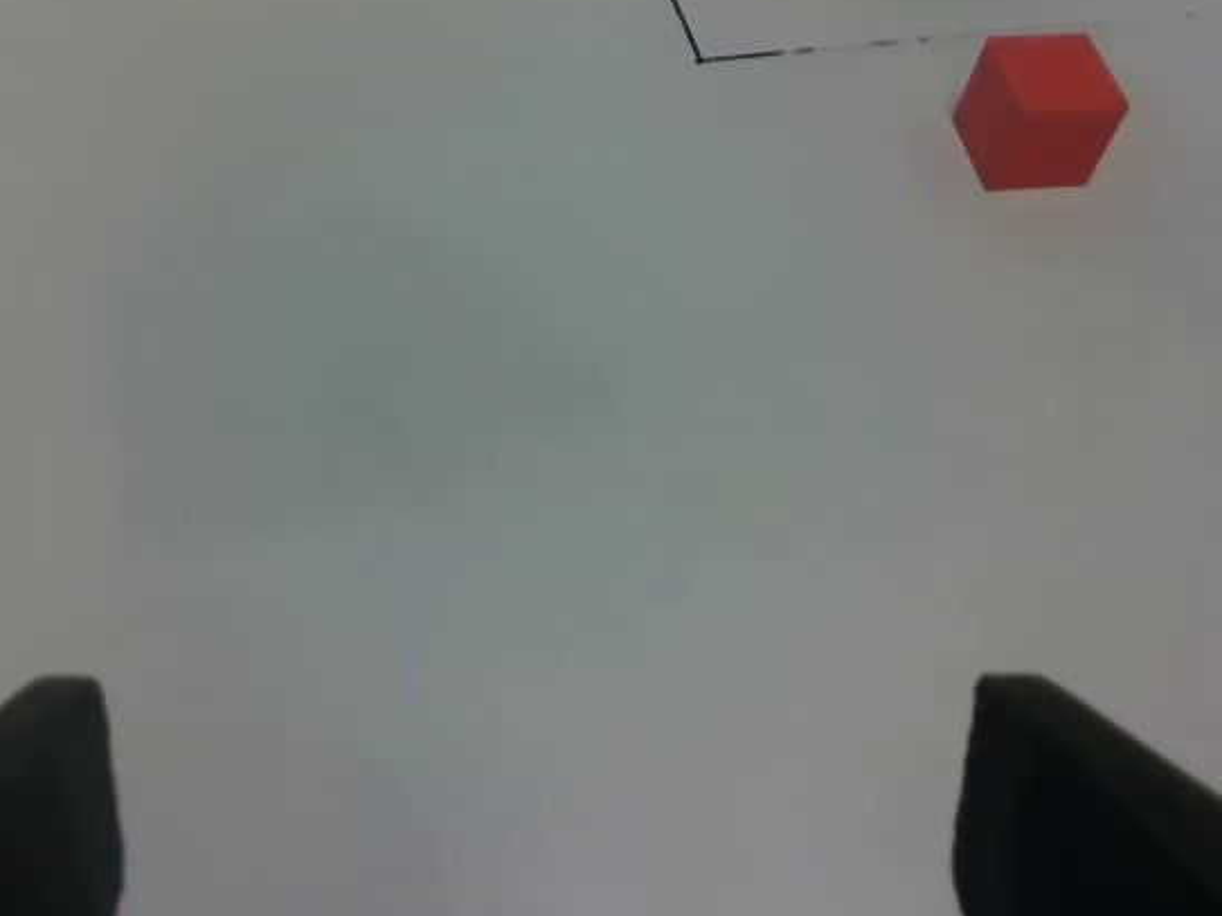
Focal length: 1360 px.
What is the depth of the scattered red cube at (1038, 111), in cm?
46.9
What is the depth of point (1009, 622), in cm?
39.6
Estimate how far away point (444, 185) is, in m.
0.492
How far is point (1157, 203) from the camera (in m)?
0.498
